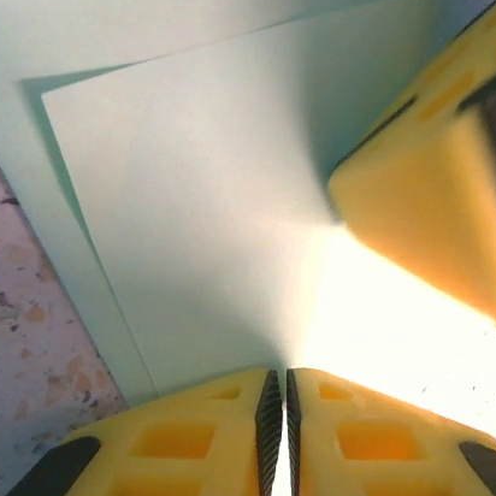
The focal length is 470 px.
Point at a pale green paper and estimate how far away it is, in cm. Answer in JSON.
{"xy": [201, 152], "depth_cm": 7.7}
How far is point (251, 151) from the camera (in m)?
0.082
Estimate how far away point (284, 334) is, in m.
0.093
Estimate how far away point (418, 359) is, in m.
0.115
